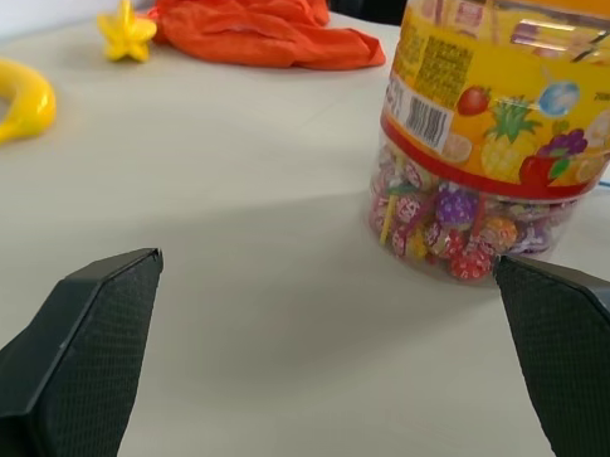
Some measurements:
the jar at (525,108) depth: 23.4 centimeters
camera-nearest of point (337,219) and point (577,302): point (577,302)
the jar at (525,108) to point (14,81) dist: 41.9 centimeters
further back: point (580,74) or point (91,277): point (580,74)
